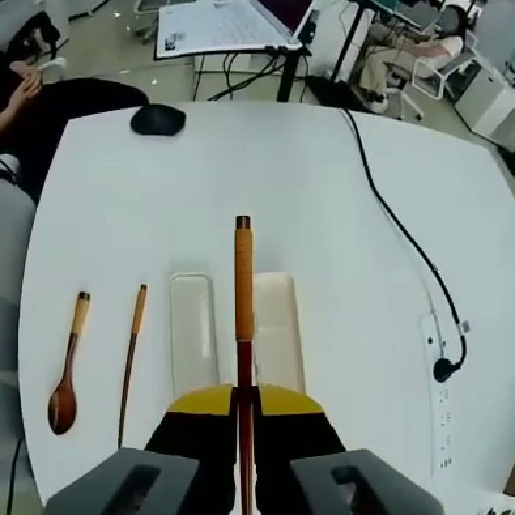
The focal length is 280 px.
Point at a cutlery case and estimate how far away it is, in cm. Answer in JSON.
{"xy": [192, 330], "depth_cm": 31.2}
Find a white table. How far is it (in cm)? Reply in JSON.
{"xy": [200, 192], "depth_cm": 38.4}
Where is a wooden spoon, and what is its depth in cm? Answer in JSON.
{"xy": [66, 374], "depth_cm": 26.6}
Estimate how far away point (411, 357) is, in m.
0.320
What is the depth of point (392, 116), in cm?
176.4
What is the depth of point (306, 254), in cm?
36.2
